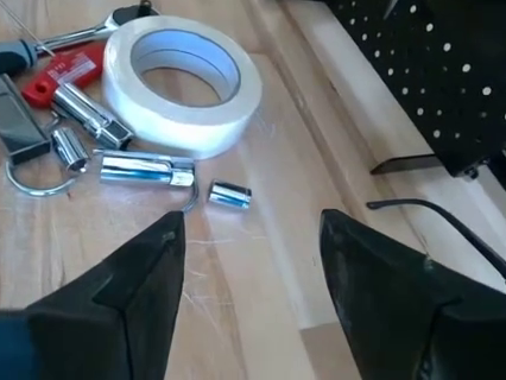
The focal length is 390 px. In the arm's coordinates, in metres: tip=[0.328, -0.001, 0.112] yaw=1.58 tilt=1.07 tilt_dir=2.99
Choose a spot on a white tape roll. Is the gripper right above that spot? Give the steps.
White tape roll: at (158, 42)
Spot straight below the gripper: (173, 344)
Offset right in the image ≈ -0.033 m
Offset up in the image ≈ 0.208 m
Image right, in the arm's axes = (cos(yaw), sin(yaw)) = (cos(1.58), sin(1.58)) = (-0.009, 1.000)
Image up, in the arm's axes = (-sin(yaw), cos(yaw)) = (-1.000, -0.009)
Move = offset right * image right + offset up * image up = -0.033 * (-0.009, 1.000) + 0.208 * (-1.000, -0.009) = (-0.208, -0.035) m
Goal = tip + move = (0.328, -0.001) + (-0.208, -0.035) = (0.120, -0.036) m
Length of the move = sqrt((-0.208)^2 + (-0.035)^2) = 0.211 m
Lined up (within 0.02 m)? 0.211 >= 0.02, so no
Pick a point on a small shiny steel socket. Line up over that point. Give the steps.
Small shiny steel socket: at (229, 195)
Spot straight below the gripper: (173, 344)
Offset right in the image ≈ 0.029 m
Offset up in the image ≈ 0.090 m
Image right, in the arm's axes = (cos(yaw), sin(yaw)) = (cos(1.58), sin(1.58)) = (-0.009, 1.000)
Image up, in the arm's axes = (-sin(yaw), cos(yaw)) = (-1.000, -0.009)
Move = offset right * image right + offset up * image up = 0.029 * (-0.009, 1.000) + 0.090 * (-1.000, -0.009) = (-0.090, 0.028) m
Goal = tip + move = (0.328, -0.001) + (-0.090, 0.028) = (0.238, 0.027) m
Length of the move = sqrt((-0.090)^2 + 0.028^2) = 0.094 m
Lined up already (within 0.02 m)? 0.094 >= 0.02, so no
